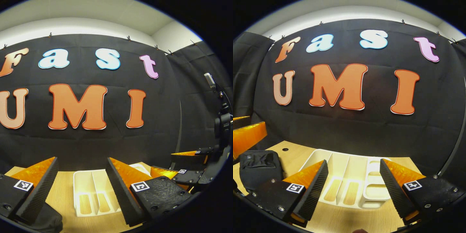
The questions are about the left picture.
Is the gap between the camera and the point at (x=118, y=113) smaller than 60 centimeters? nope
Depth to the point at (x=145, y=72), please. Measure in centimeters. Approximately 80.5 centimeters.
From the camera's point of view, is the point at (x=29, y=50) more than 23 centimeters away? yep
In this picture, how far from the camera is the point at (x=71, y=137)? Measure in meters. Close to 0.614 meters.
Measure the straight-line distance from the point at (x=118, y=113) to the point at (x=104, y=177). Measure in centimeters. Somewhere around 47.2 centimeters.
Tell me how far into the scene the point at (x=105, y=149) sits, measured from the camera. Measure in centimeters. Maybe 72.0 centimeters.
